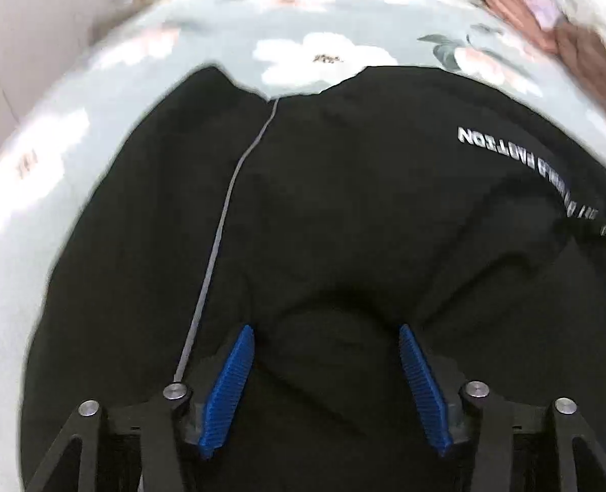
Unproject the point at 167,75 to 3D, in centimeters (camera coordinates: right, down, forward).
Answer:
(-16.7, -20.2, 31.0)

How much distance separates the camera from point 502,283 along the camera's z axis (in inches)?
5.36

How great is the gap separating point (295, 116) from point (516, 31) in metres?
0.997

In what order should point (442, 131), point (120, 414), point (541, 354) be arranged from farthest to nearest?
1. point (442, 131)
2. point (541, 354)
3. point (120, 414)

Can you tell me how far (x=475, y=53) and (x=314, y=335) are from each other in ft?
1.880

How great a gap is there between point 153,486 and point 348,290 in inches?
4.18

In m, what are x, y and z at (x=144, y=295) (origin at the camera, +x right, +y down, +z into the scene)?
(-0.074, 0.023, 0.132)

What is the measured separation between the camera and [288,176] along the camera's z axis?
161 millimetres

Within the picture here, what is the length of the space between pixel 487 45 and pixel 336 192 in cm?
62.6

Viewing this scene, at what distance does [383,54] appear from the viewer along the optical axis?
36.2 cm

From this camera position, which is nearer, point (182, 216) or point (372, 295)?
point (372, 295)

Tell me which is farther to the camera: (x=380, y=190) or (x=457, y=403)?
(x=380, y=190)

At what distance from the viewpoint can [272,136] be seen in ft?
0.596

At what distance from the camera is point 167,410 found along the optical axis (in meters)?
0.066

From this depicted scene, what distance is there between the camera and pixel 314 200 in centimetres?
15.1

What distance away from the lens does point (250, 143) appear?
0.182m

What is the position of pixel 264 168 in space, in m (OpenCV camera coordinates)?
(-0.021, -0.042, 0.167)

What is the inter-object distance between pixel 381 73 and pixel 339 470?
0.808 ft

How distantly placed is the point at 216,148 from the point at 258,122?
1.34 inches

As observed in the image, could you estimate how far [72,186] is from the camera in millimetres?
215

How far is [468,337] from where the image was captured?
127 mm

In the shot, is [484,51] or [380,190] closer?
[380,190]

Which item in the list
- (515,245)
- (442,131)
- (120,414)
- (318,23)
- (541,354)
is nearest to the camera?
(120,414)
